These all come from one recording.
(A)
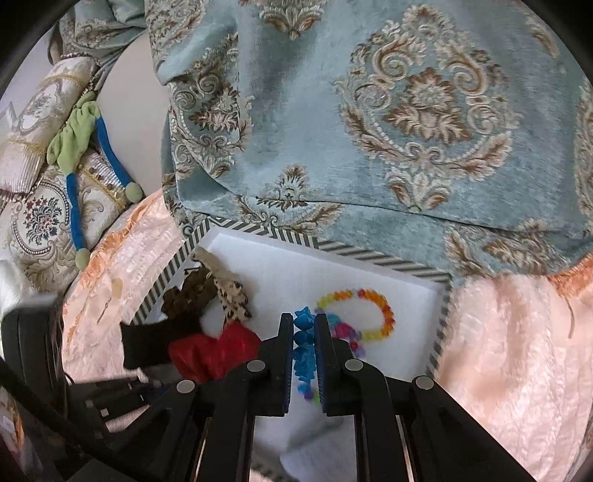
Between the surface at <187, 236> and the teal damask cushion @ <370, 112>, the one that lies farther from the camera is the surface at <187, 236>.
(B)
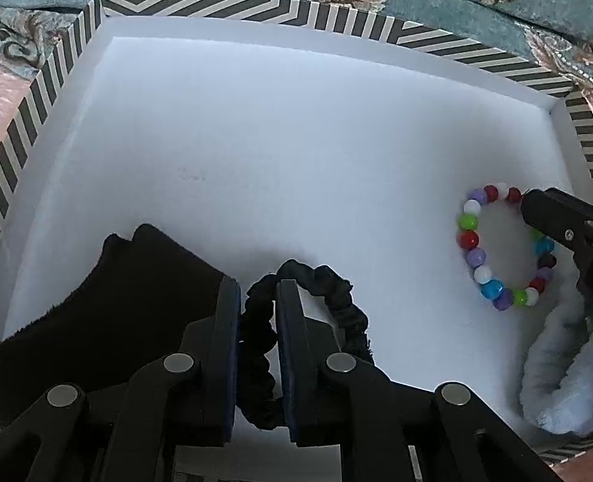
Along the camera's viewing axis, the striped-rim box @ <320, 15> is 18 cm out.
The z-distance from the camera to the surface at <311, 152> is 18 cm.
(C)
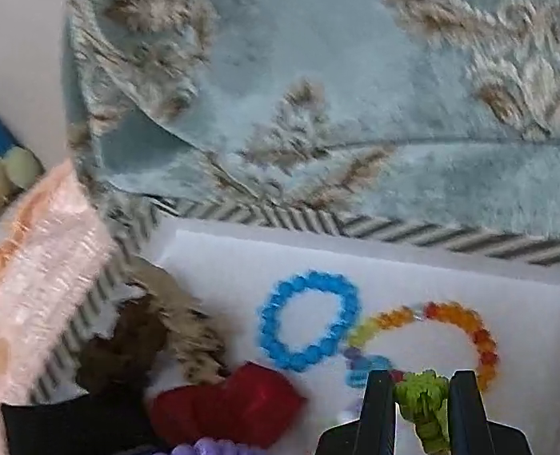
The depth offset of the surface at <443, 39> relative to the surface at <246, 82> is -12 cm.
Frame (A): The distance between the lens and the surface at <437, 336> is 16 cm.
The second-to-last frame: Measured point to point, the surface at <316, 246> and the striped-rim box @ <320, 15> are 13 cm apart.
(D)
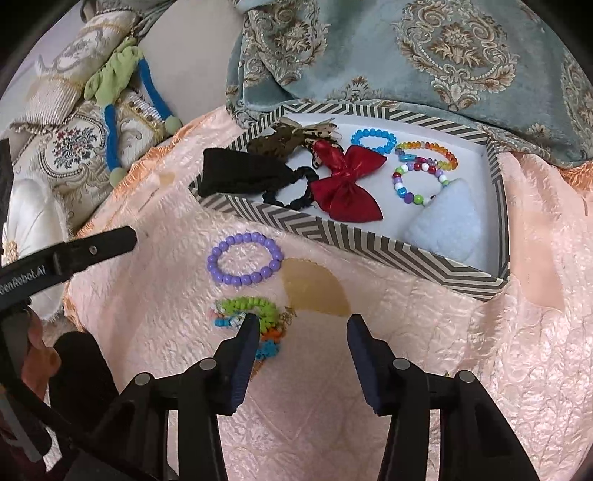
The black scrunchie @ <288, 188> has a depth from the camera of 24 cm.
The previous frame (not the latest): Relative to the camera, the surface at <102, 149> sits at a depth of 47 cm.
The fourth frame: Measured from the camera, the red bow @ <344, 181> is 20 cm away.
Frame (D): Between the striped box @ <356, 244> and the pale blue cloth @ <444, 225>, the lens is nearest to the pale blue cloth.
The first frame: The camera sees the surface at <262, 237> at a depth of 29 cm.
